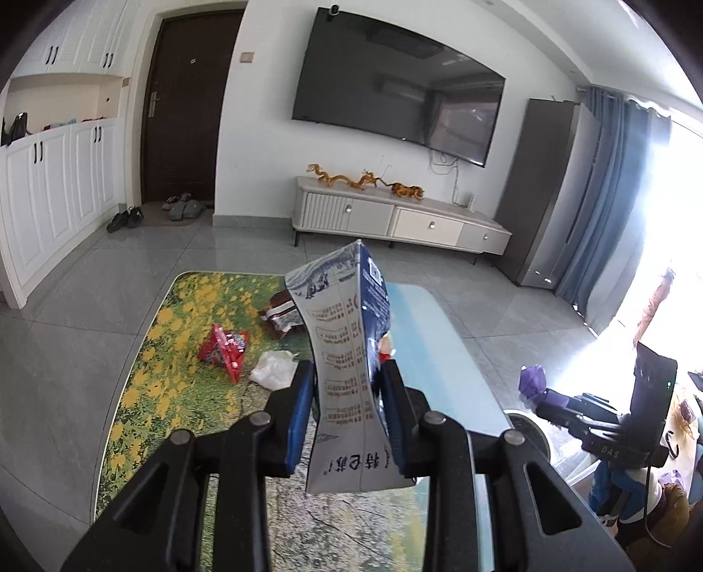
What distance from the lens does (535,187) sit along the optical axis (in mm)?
1686

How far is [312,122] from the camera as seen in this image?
1.470 metres

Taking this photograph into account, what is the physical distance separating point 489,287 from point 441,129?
1225 millimetres

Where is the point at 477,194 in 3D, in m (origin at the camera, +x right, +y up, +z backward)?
(1.124, 0.880, -2.029)

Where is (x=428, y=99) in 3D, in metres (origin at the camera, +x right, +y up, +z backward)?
(0.558, 1.360, -1.444)

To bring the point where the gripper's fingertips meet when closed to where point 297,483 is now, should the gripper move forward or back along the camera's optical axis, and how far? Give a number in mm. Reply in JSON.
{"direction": "forward", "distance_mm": 104}

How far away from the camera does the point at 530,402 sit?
20.4 cm

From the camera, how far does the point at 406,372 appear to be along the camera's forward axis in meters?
0.400

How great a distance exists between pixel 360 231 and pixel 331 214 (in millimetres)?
225

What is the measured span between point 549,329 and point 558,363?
1.276 feet

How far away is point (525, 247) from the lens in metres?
1.848

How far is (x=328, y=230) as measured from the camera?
1.674m

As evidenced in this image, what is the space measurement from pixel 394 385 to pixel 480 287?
1.922 meters

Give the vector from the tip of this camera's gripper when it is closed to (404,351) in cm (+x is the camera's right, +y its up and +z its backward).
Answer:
(9.4, -5.7, -30.8)

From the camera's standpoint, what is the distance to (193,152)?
1837 millimetres

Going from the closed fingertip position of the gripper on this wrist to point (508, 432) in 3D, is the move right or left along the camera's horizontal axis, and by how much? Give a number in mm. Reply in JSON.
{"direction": "right", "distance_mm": 49}

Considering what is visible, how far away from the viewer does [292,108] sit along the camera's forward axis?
1394 mm

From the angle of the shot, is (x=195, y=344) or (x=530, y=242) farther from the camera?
(x=530, y=242)

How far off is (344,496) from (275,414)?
230 mm

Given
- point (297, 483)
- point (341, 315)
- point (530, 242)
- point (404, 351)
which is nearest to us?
point (341, 315)

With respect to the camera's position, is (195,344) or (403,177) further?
(403,177)

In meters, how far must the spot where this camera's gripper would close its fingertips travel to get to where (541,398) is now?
0.211

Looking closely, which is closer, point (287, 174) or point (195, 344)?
point (195, 344)

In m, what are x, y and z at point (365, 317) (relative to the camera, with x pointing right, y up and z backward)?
(0.008, -0.009, -0.121)

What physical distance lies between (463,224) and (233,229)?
1.669m

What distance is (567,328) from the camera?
1.600m

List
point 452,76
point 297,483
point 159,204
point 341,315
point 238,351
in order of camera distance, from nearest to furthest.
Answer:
point 341,315 → point 297,483 → point 238,351 → point 452,76 → point 159,204
